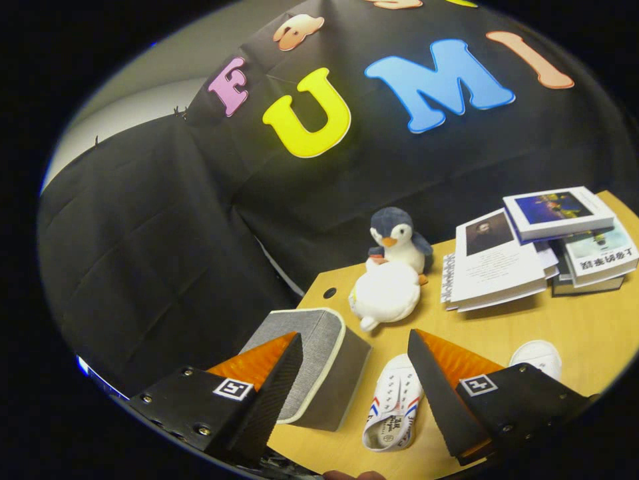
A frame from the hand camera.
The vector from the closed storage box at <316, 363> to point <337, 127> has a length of 70.6 cm.
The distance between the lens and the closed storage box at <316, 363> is 29.6 cm.
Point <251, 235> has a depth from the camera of 119.7 cm.
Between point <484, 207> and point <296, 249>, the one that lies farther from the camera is point <296, 249>.
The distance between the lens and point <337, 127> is 60.7 cm.
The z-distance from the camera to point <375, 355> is 40.6 cm.
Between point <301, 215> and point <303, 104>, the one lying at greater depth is point <301, 215>.
